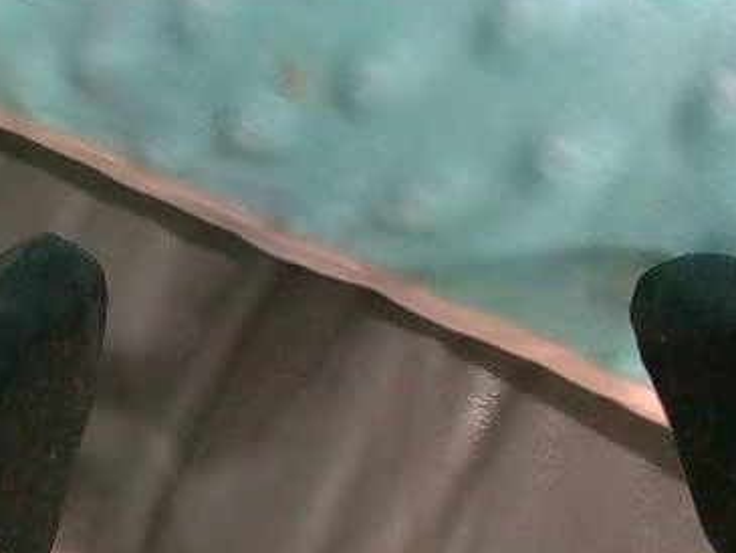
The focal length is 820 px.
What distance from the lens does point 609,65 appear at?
9.1cm

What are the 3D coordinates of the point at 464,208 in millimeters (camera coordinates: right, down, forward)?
(13, -9, 107)

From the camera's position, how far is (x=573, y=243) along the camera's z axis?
0.107 metres

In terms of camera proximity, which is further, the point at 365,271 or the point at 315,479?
the point at 315,479

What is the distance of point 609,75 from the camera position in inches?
3.60

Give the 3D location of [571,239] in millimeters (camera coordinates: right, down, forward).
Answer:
(26, -5, 107)

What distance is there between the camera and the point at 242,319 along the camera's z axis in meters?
0.151

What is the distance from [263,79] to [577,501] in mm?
89

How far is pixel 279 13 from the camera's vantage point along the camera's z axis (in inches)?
3.76

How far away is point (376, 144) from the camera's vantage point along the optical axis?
4.06 inches

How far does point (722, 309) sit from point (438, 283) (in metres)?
0.044

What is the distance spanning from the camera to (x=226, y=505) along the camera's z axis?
157 millimetres

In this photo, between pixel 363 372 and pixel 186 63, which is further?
pixel 363 372

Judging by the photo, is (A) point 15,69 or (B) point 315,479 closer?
(A) point 15,69

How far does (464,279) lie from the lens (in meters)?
0.119

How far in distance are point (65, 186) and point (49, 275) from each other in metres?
0.073

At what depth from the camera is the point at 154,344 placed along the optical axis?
0.509 ft

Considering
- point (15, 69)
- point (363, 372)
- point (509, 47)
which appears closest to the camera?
point (509, 47)

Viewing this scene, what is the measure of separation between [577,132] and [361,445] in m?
0.075

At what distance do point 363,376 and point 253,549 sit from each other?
42mm

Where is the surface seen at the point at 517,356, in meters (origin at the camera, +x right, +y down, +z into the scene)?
(0.025, 0.013, 0.141)

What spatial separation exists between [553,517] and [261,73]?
0.297 ft

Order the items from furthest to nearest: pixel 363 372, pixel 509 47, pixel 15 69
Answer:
pixel 363 372 → pixel 15 69 → pixel 509 47
